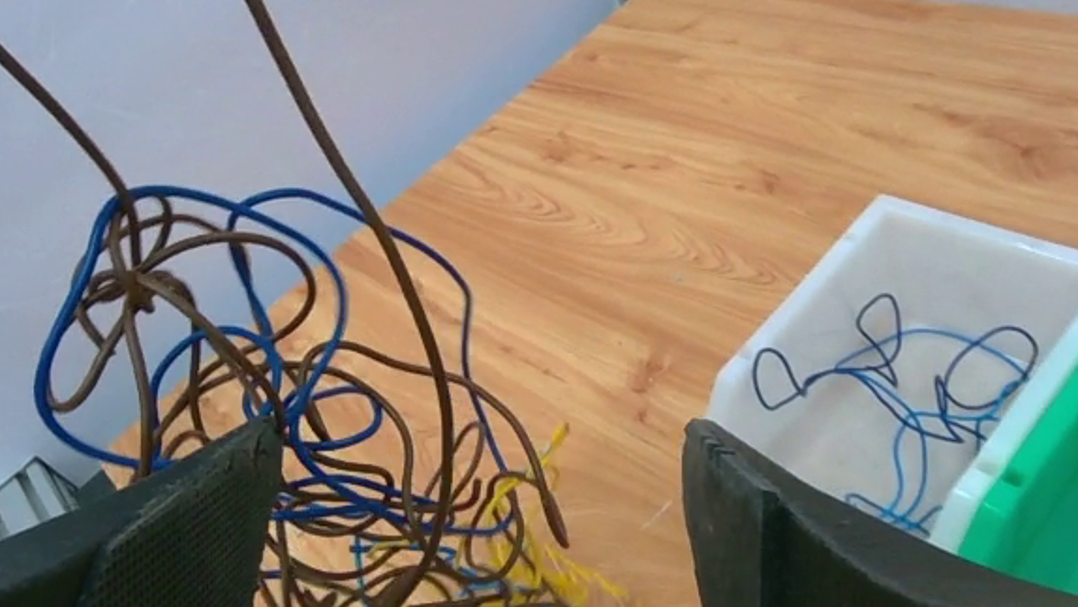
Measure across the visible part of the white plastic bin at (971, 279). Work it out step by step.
Actual size ≈ 12.1 cm
Edge pixels: (811, 269), (1036, 419)
Size in the image = √((1036 − 811)² + (419 − 269)²) = 270 px
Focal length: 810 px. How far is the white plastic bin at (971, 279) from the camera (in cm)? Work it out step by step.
Depth = focal length × actual size / size in the image = 810 × 12.1 / 270 = 36.3 cm
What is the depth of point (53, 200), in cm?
57.6
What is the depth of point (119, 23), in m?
0.562
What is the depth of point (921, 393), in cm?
42.3
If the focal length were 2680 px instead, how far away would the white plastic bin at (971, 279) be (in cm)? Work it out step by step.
Depth = focal length × actual size / size in the image = 2680 × 12.1 / 270 = 120.1 cm
